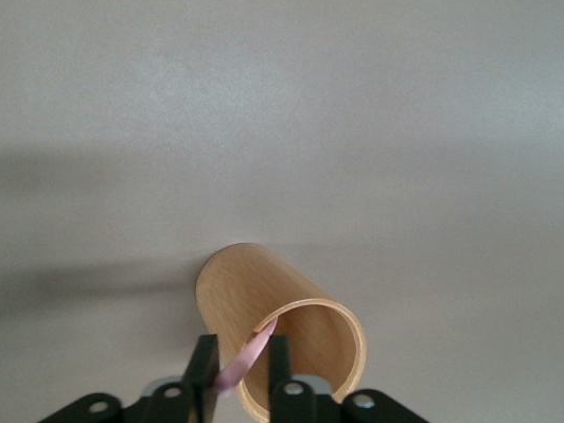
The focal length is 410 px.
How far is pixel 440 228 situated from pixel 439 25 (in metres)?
0.186

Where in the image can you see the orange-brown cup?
(279,328)

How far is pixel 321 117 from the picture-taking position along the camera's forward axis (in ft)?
1.106

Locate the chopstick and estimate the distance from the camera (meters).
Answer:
(245,357), 0.185 meters

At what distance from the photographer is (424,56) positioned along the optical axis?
0.360m

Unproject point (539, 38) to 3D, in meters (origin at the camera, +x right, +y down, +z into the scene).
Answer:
(0.250, -0.169, 0.401)

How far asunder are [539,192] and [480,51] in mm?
169

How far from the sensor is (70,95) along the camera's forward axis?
270 millimetres

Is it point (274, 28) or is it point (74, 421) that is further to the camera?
point (274, 28)

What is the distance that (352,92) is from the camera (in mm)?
342

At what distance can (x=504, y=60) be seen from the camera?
1.286 feet

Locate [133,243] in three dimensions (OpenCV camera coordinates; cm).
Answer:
(-11.2, 2.4, 30.4)

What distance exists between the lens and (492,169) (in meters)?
0.414

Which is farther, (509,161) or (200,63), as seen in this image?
(509,161)

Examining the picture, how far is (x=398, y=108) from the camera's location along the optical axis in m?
0.361

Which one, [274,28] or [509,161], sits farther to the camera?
[509,161]

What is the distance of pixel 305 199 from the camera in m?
0.347

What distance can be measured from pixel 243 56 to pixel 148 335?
22.8 centimetres

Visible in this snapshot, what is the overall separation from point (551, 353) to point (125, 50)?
0.569m
